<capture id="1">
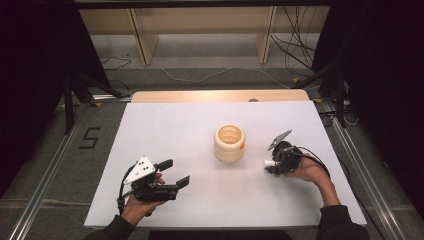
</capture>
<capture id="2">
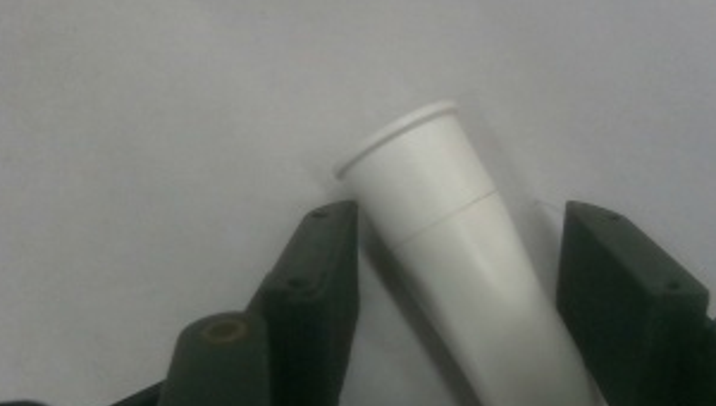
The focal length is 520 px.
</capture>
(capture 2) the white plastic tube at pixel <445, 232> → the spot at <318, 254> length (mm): 24
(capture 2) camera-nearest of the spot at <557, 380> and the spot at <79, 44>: spot at <557, 380>
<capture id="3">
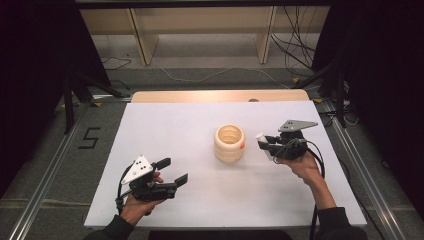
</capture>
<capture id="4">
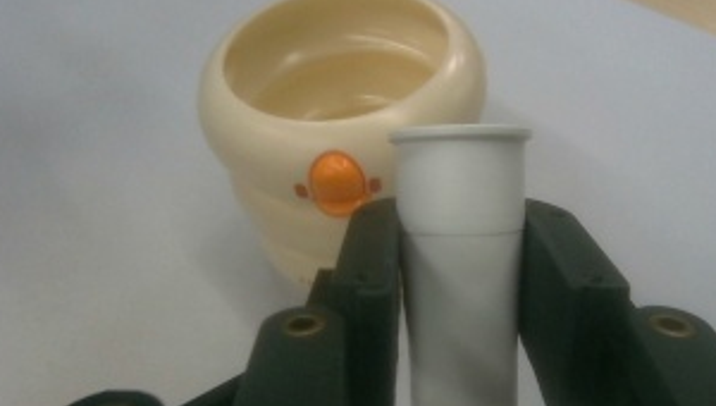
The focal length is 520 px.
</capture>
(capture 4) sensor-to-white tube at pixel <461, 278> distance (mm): 84
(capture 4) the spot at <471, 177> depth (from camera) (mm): 79
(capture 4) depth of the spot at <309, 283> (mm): 218
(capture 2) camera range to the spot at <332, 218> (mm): 90
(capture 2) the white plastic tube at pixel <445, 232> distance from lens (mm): 90
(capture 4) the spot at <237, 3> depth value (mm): 405
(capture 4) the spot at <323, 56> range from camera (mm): 228
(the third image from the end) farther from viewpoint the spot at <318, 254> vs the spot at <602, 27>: spot at <602, 27>
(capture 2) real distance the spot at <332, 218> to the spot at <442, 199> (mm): 19
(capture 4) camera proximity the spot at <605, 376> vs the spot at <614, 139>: spot at <605, 376>
